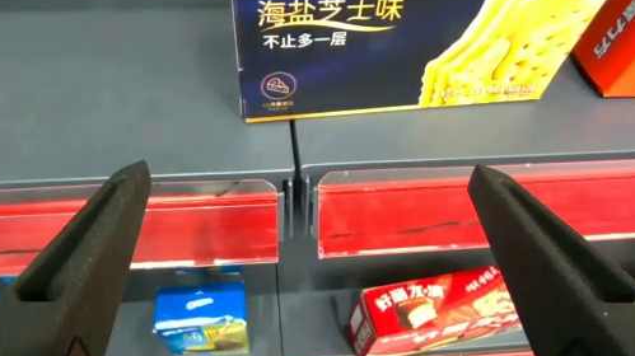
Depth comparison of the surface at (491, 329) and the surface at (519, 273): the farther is the surface at (491, 329).
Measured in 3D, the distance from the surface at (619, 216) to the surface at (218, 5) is 10.2 inches.
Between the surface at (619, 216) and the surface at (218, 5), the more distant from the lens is the surface at (218, 5).
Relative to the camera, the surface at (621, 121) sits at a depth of 9.1 inches.
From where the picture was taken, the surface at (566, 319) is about 3.4 inches away.
